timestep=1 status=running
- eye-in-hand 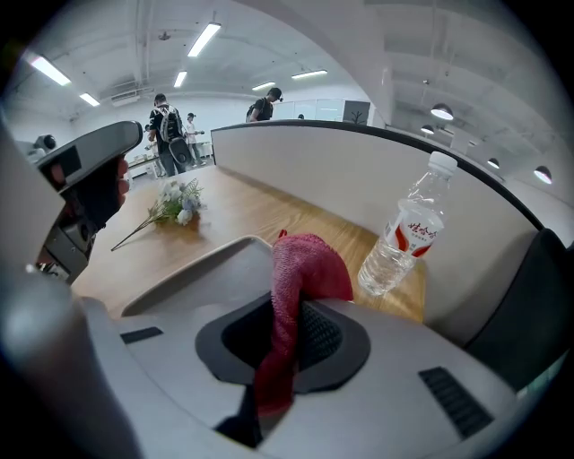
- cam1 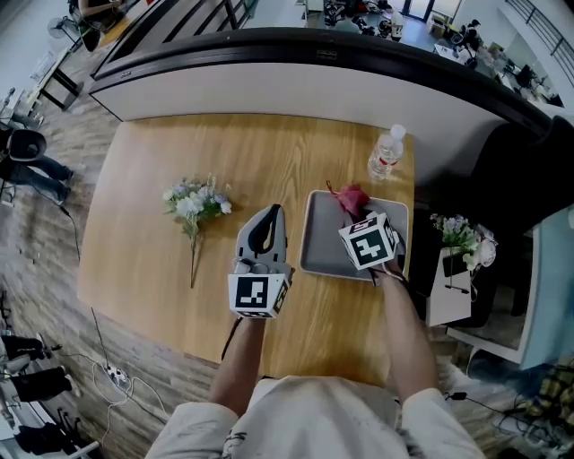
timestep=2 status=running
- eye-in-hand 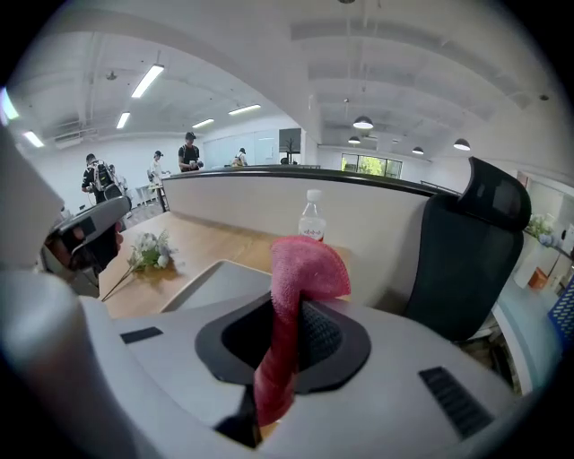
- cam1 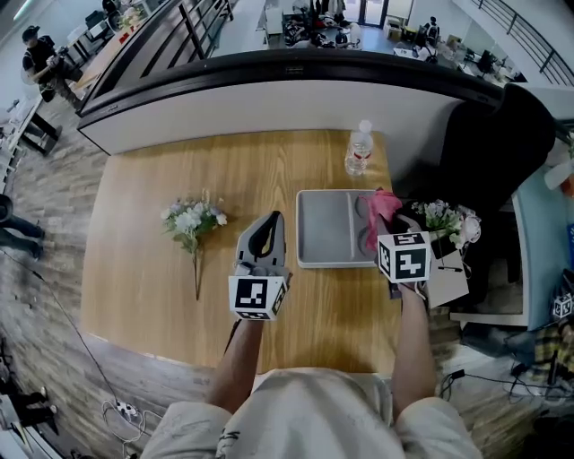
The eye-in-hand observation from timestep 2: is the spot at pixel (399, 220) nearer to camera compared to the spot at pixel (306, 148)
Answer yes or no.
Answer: yes
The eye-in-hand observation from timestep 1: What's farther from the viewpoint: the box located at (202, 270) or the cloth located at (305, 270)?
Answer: box
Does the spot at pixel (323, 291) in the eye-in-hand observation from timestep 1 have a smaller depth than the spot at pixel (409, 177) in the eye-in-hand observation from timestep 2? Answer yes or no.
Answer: yes
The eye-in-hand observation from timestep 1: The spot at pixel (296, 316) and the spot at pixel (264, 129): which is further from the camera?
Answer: spot at pixel (264, 129)
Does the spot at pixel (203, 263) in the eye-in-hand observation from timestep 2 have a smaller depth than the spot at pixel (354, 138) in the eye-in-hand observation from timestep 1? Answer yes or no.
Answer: no
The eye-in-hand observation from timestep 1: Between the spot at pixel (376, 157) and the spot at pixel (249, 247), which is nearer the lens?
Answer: spot at pixel (249, 247)
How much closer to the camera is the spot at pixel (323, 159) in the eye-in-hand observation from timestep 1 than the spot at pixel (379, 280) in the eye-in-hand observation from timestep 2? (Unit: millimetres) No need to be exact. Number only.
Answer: 131
